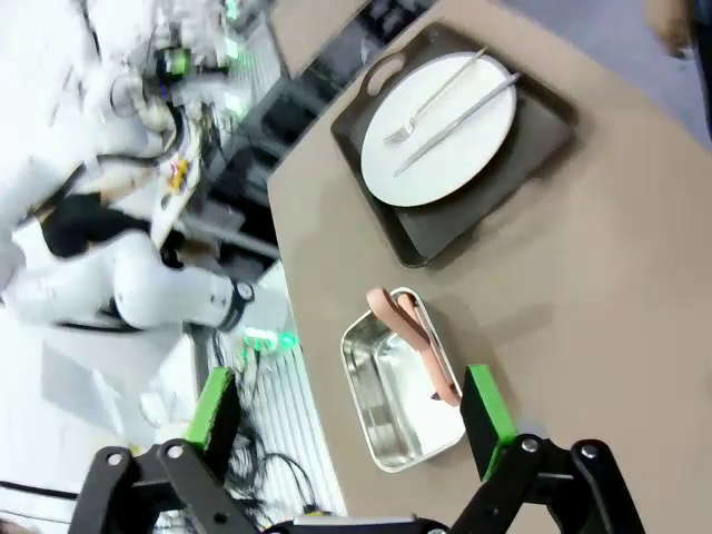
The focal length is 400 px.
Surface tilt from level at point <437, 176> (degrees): 9 deg
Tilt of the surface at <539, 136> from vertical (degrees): 87 deg
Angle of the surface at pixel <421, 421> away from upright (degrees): 88 deg
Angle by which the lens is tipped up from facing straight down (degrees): 49 deg
